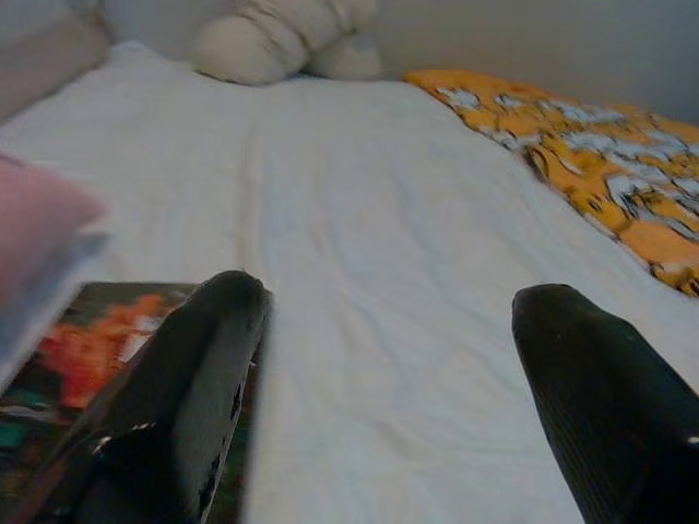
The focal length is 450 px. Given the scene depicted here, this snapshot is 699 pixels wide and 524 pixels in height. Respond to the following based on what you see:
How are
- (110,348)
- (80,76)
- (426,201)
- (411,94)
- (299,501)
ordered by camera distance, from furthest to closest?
(411,94) > (80,76) > (426,201) > (110,348) > (299,501)

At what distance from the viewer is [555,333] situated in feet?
0.270

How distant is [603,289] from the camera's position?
0.452m

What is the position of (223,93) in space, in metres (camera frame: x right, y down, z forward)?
(-0.246, -0.323, 0.842)

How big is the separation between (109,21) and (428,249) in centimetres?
101.3

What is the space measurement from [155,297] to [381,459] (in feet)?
0.671

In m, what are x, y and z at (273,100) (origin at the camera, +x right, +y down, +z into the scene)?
(-0.151, -0.310, 0.847)

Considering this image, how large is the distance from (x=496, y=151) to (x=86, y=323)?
0.689m

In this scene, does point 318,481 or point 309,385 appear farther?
point 309,385

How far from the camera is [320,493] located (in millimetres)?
242

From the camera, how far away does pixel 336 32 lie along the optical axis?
1.004m

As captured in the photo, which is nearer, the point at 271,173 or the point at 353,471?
the point at 353,471

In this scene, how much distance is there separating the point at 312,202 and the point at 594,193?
1.356 ft

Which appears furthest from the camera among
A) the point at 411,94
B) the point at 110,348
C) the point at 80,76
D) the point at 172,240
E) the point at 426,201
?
the point at 411,94

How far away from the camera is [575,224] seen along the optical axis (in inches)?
22.62

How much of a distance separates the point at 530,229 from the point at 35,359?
1.665ft

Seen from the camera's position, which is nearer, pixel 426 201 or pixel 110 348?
pixel 110 348

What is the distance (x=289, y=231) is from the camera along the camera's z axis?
1.528 feet

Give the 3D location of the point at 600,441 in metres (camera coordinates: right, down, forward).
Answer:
(0.038, 0.027, 0.067)

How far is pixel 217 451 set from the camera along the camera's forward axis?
7.5 centimetres

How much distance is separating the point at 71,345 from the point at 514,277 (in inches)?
15.20

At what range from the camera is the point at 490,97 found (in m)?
1.102

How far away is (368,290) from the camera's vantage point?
399mm
